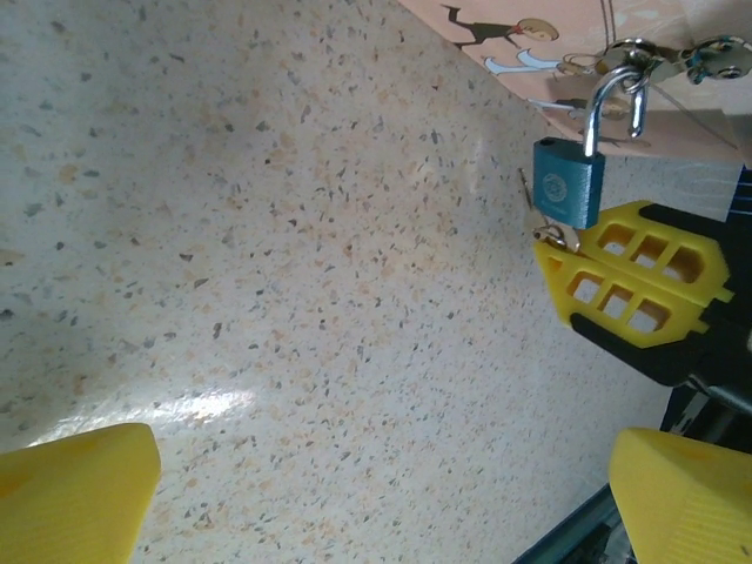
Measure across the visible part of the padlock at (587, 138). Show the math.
True size: about 5.1 cm
Edge pixels: (548, 217), (623, 66)
Size in the image = sqrt((623 - 548)^2 + (217 - 66)^2) = 169 px
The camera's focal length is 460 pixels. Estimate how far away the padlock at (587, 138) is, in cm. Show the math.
Depth = focal length * true size / size in the image = 460 * 5.1 / 169 = 13.9 cm
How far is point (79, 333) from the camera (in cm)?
9.8
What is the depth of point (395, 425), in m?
0.19
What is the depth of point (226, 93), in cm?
10.6
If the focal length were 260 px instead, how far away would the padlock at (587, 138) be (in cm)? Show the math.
Depth = focal length * true size / size in the image = 260 * 5.1 / 169 = 7.8 cm
